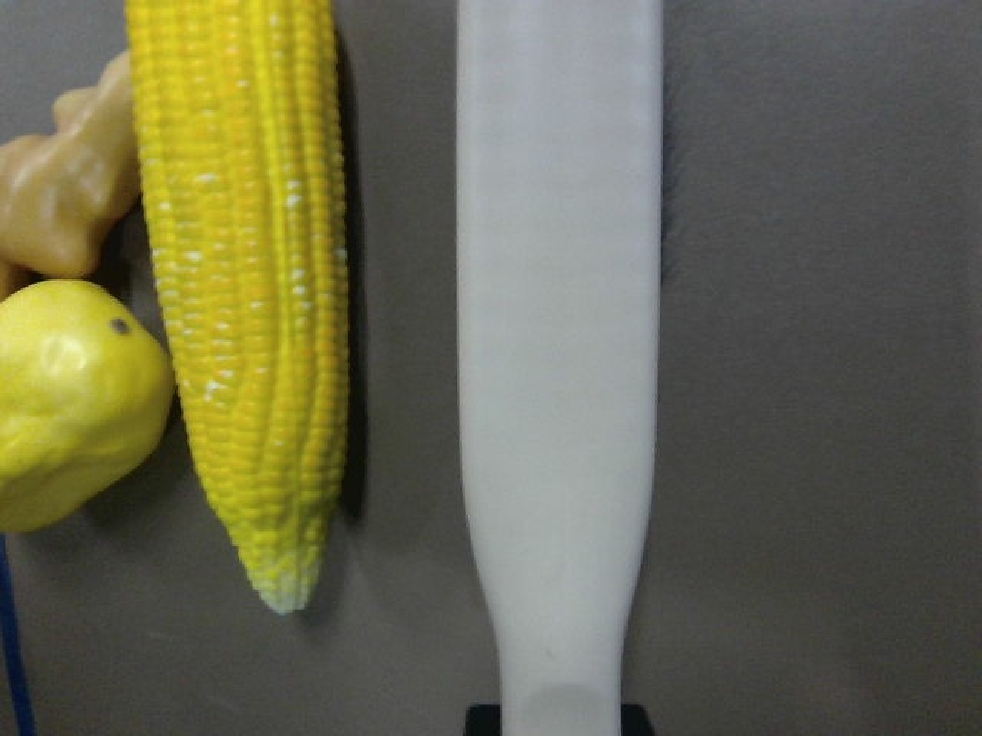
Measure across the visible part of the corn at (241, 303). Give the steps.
Real size ≈ 4.9 cm
Edge pixels: (163, 310), (345, 295)
Size in pixels = √((345 − 163)² + (310 − 295)²) = 183 px
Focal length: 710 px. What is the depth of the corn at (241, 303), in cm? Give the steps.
Distance from the camera = focal length × real size / size in pixels = 710 × 4.9 / 183 = 19.0 cm
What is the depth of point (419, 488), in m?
0.216
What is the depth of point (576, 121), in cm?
12.7
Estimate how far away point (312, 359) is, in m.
0.187
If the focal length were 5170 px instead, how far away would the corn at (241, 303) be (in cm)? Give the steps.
Distance from the camera = focal length × real size / size in pixels = 5170 × 4.9 / 183 = 138.4 cm
